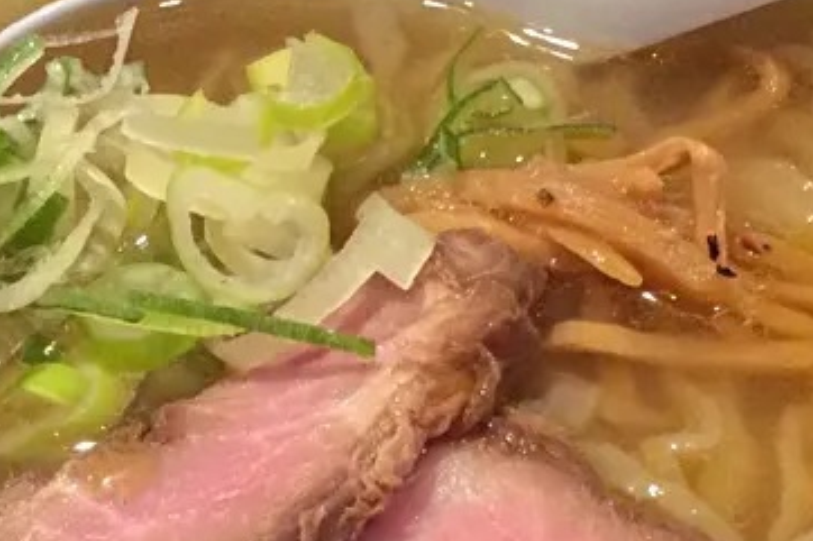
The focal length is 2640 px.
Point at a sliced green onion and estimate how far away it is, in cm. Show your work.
Pixel: (203, 315)
Endpoints: (46, 295), (373, 342)
Apparent span = √((373 − 46)² + (342 − 295)²) = 330 px
Actual span ≈ 3.1 cm
Distance = focal length × actual span ÷ apparent span = 2640 × 3.1 ÷ 330 = 24.8 cm
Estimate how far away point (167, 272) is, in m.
0.254
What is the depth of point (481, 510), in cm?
23.6
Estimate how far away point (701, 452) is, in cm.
25.2
